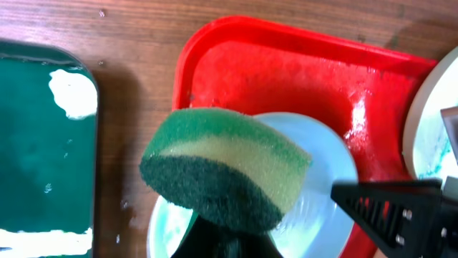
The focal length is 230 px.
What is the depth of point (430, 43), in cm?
23.2
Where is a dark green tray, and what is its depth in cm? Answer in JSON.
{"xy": [46, 132], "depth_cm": 16.3}
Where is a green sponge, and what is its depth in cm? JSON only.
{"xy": [223, 165], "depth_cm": 6.4}
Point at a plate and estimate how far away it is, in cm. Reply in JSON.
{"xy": [310, 233], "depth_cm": 23.3}
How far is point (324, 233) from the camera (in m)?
0.234
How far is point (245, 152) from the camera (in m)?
0.068
